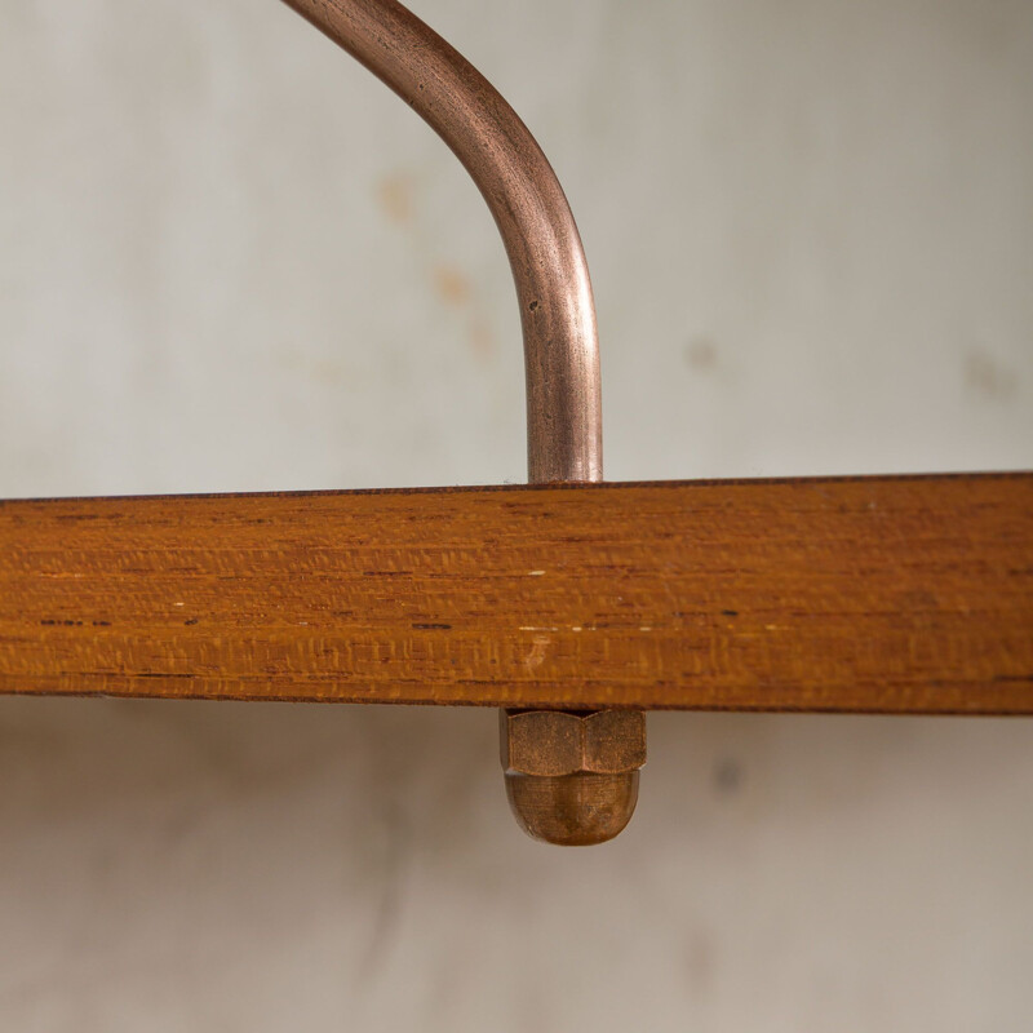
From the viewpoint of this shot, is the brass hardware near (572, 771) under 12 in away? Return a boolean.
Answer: true
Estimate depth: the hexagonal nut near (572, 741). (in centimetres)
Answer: 14.8 cm
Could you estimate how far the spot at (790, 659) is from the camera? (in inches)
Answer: 5.2 in
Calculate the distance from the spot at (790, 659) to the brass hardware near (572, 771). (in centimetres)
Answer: 2.9 cm
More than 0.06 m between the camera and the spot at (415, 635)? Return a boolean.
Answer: true
